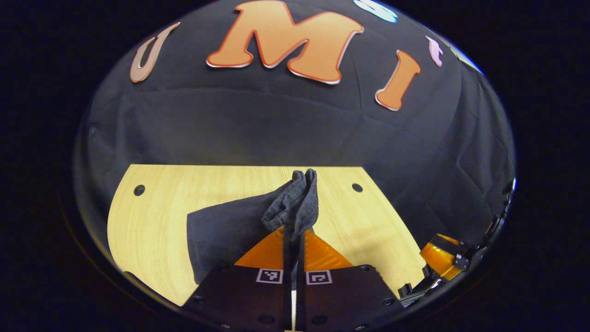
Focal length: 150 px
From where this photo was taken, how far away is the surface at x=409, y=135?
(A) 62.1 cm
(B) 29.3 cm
(A)
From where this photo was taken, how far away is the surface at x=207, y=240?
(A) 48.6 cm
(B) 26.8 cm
(B)
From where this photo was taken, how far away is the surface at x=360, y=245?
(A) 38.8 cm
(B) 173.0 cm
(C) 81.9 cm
(A)
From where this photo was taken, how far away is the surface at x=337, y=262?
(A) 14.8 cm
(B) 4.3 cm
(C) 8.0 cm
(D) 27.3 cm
(C)
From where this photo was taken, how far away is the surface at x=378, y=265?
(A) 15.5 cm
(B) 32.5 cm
(B)
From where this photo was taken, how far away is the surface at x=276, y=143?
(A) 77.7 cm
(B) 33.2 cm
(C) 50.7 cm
(C)
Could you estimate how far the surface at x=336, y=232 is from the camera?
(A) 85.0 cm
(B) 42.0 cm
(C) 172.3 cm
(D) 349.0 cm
(B)
